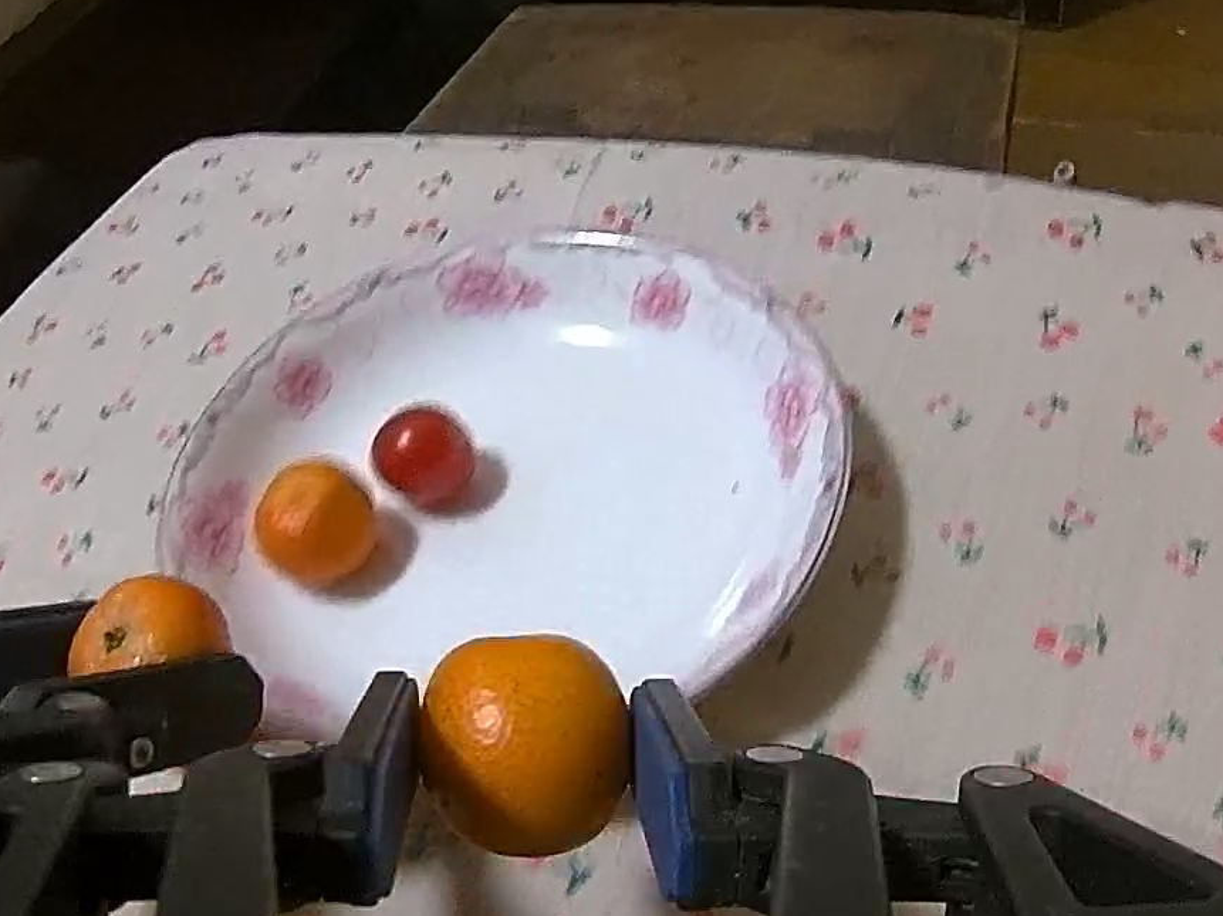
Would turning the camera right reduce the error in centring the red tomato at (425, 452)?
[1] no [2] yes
1
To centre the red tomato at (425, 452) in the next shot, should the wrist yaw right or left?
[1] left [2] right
1
